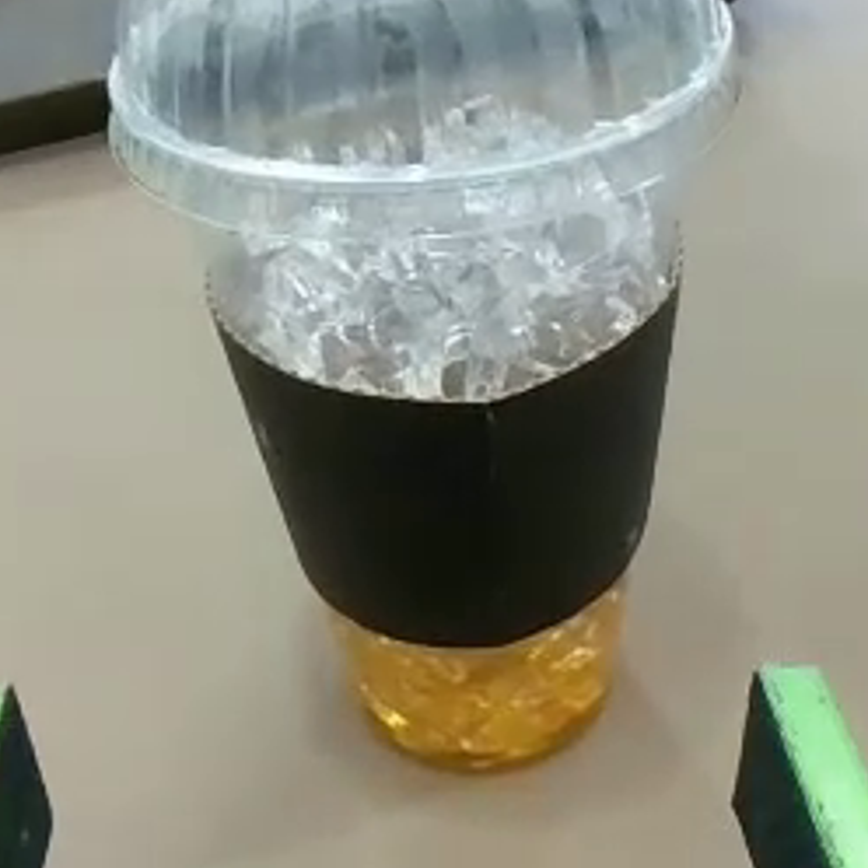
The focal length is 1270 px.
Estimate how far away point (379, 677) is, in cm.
23.2
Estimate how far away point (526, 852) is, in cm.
22.9
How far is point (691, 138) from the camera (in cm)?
16.3
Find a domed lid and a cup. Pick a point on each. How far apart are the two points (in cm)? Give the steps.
Domed lid: at (425, 12), depth ≈ 15.3 cm
Cup: at (432, 117), depth ≈ 15.3 cm
Difference in the image plane ≈ 1.3 cm
Depth difference = 15.3 − 15.3 = 0.0 cm
Total distance = √(difference in the image plane² + depth difference²) = √(1.3² + 0.0²) = 1.3 cm
